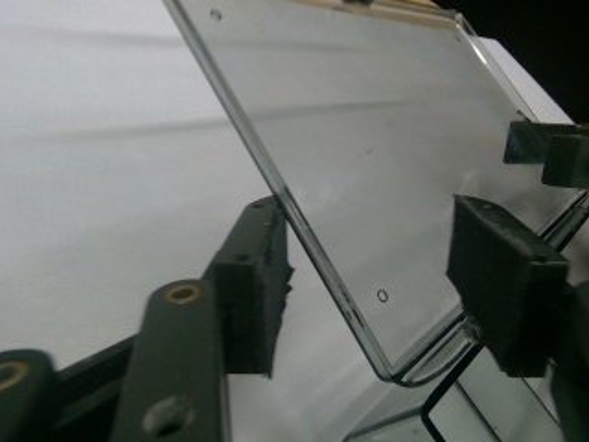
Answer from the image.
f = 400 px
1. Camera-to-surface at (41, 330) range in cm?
9.9
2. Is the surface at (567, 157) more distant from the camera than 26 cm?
No.
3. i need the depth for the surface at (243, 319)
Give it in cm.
7.4
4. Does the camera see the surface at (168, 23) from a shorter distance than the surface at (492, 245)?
No.
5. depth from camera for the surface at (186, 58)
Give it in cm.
18.2
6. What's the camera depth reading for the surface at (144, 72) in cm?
16.5
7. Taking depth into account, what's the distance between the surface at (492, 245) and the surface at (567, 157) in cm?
12.3
